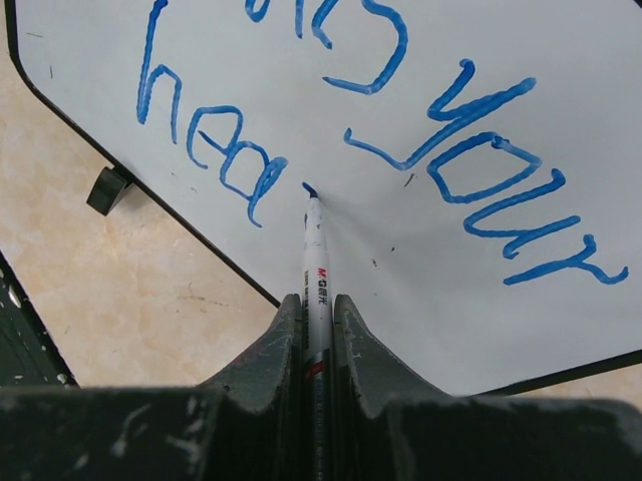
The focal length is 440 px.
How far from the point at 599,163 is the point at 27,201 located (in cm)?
29.8

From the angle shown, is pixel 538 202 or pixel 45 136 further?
pixel 45 136

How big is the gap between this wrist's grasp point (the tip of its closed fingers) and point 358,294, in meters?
0.065

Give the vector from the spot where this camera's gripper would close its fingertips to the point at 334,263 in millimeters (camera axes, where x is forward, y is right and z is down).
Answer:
(57, 6, -11)

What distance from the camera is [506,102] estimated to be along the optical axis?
0.414 ft

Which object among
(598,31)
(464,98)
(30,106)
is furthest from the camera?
(30,106)

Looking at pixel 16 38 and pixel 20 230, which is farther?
pixel 20 230

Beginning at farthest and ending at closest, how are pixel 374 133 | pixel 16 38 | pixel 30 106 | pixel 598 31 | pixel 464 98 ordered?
pixel 30 106
pixel 16 38
pixel 374 133
pixel 464 98
pixel 598 31

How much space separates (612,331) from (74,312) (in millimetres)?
288

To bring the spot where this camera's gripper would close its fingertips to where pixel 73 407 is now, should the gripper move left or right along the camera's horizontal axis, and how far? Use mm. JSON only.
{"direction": "left", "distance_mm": 20}

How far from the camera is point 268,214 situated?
208mm

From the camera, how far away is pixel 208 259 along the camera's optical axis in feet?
0.903

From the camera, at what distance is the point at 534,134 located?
12.7 centimetres

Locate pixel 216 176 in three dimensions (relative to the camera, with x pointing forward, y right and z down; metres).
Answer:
(0.210, -0.050, -0.030)

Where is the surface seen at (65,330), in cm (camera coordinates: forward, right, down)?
(27.6, -16.0, 5.7)

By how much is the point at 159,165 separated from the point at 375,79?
132 millimetres

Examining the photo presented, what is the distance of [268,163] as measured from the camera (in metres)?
0.188

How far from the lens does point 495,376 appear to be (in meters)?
0.198

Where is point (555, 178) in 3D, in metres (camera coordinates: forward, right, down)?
(0.132, 0.073, -0.019)

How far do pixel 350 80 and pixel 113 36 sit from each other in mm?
111

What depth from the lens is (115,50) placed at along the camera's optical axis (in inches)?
7.50

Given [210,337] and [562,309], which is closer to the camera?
[562,309]

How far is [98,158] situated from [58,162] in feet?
0.079

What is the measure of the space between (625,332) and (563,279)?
30mm

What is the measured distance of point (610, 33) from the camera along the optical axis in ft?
0.343

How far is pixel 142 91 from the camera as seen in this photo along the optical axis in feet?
0.651

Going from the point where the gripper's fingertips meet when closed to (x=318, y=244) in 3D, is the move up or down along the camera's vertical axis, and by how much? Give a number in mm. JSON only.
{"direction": "up", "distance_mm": 20}
